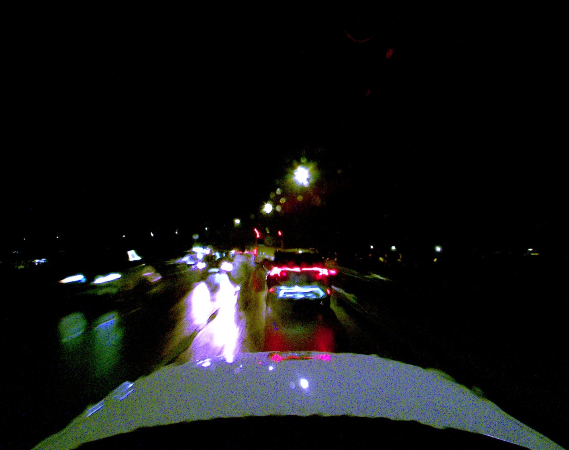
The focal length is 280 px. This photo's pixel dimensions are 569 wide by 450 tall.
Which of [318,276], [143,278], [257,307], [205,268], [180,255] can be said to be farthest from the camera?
[180,255]

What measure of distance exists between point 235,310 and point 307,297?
179 centimetres

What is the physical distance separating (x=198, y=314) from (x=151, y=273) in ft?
16.1

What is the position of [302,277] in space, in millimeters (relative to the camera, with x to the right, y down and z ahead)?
(423, 1187, 6336)

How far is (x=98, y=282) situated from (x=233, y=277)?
7.07 meters

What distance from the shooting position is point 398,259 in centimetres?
1290

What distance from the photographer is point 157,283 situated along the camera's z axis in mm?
10618

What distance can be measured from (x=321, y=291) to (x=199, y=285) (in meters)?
6.82

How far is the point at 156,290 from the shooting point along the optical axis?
33.6 feet

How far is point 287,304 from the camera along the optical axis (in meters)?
6.17

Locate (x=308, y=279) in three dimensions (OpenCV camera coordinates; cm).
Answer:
(57, 123, 635)

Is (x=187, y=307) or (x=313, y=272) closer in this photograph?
(x=313, y=272)

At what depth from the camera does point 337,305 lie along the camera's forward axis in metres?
6.58

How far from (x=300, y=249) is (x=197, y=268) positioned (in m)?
10.2

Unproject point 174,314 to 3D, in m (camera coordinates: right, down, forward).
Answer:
(-2.49, 2.02, 6.17)

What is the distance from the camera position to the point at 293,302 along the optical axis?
6181 mm

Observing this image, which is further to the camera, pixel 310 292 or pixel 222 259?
pixel 222 259

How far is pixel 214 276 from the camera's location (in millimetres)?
14985

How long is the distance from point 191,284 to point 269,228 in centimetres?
1168

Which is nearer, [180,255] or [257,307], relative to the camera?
[257,307]

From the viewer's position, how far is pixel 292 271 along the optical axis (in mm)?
6368

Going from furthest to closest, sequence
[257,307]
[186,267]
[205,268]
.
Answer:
[186,267] → [205,268] → [257,307]

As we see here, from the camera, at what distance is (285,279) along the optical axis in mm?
6289
